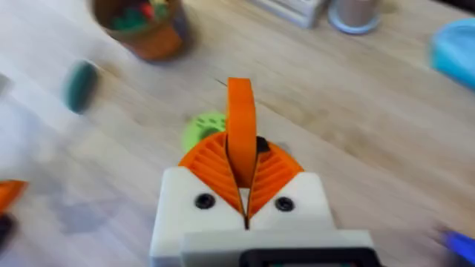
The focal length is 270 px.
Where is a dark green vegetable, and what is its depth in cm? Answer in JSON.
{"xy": [83, 75], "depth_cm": 46.8}
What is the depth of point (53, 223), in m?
0.431
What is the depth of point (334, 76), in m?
0.437
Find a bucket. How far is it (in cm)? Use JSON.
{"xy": [154, 41], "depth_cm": 42.1}
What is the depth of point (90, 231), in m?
0.418
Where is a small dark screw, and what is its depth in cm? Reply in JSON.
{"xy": [205, 200], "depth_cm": 14.0}
